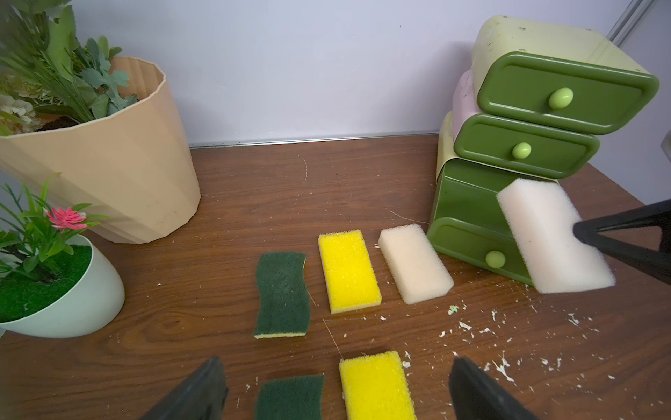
The pale cream sponge on the left side of the tool?
no
How far in the gripper's pointing direction does the pale cream sponge lie beyond the fingertips (cm)? Roughly is fine. Write numbers in words.
fourteen centimetres
